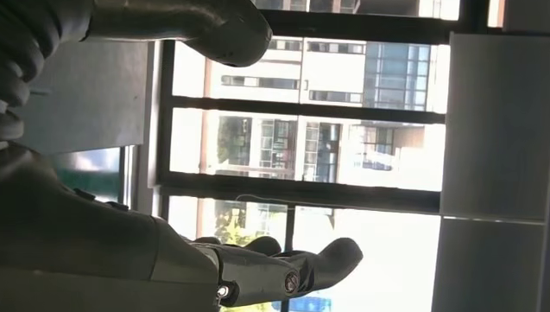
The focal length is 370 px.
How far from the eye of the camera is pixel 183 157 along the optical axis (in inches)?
74.57

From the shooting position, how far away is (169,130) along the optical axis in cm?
188.2

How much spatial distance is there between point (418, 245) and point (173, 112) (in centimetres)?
137.0

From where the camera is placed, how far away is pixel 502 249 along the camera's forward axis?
5.045 ft

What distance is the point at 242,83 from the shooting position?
6.067ft

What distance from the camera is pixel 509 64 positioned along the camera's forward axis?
4.795 feet

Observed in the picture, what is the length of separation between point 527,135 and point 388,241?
0.75m

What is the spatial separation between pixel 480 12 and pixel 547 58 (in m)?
0.33

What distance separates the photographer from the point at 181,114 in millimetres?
1885

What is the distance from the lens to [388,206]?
1722 millimetres

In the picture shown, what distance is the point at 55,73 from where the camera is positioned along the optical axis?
481mm

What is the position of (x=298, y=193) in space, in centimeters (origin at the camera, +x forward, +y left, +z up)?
(180.7, -11.2, -17.8)

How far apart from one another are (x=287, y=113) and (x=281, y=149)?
0.577ft

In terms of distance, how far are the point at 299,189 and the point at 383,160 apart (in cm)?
42.3

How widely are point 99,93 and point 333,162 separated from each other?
134.5 centimetres

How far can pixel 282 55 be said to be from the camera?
5.925ft

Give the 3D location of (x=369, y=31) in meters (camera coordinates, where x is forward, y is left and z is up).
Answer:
(1.700, -0.434, 0.575)

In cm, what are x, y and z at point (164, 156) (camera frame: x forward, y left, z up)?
(187.0, 55.7, -0.3)
